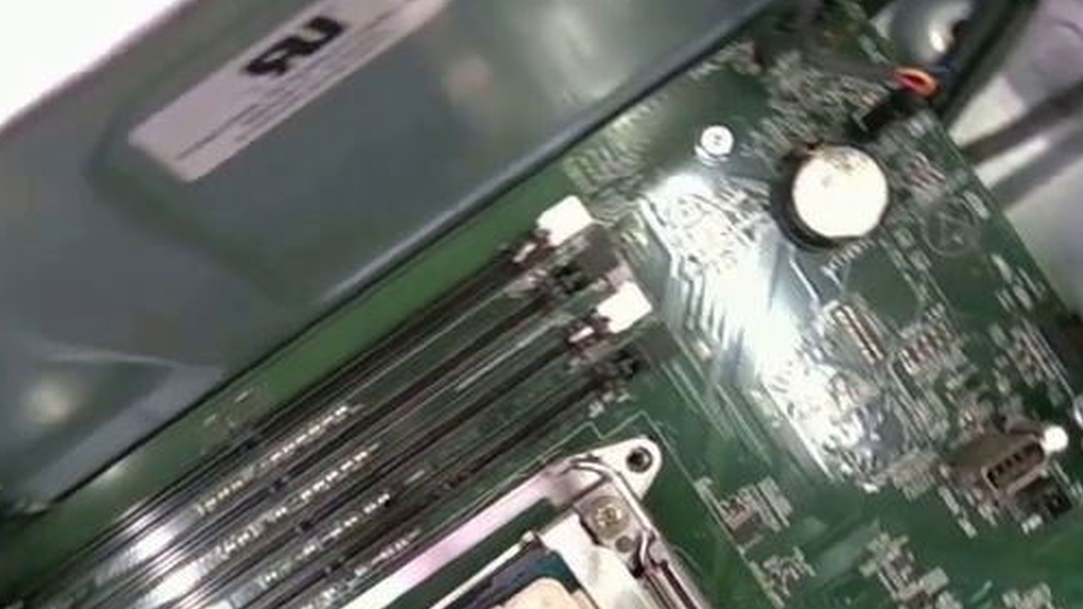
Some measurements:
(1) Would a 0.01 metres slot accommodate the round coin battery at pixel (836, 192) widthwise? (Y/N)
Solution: N.
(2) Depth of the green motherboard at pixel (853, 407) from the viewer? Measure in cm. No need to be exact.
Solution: 19 centimetres.
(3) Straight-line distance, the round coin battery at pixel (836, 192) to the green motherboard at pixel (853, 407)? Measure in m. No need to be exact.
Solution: 0.05 metres.
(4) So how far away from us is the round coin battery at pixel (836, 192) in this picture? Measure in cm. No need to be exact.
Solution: 18 centimetres.
